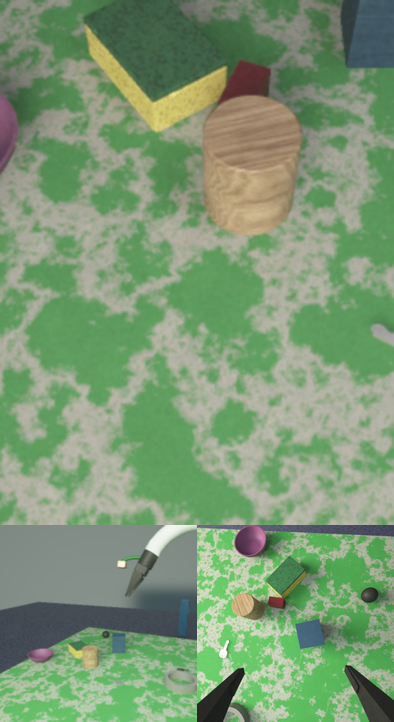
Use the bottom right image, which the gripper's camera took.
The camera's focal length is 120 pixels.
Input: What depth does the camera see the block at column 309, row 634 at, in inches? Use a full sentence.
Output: The distance from the camera to the block at column 309, row 634 is 10.9 in.
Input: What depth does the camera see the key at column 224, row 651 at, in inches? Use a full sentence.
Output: The distance from the camera to the key at column 224, row 651 is 14.8 in.
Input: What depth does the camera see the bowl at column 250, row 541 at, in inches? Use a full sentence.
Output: The distance from the camera to the bowl at column 250, row 541 is 16.0 in.
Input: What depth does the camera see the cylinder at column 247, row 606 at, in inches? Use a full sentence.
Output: The distance from the camera to the cylinder at column 247, row 606 is 12.2 in.
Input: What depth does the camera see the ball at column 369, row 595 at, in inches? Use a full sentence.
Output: The distance from the camera to the ball at column 369, row 595 is 12.1 in.
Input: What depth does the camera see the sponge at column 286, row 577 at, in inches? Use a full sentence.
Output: The distance from the camera to the sponge at column 286, row 577 is 13.4 in.
